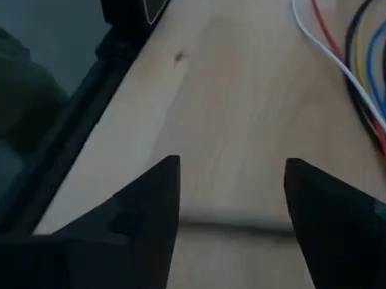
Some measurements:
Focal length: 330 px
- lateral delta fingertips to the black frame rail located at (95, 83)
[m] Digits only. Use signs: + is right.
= -0.071
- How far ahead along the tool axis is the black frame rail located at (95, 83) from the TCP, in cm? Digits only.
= 8.7
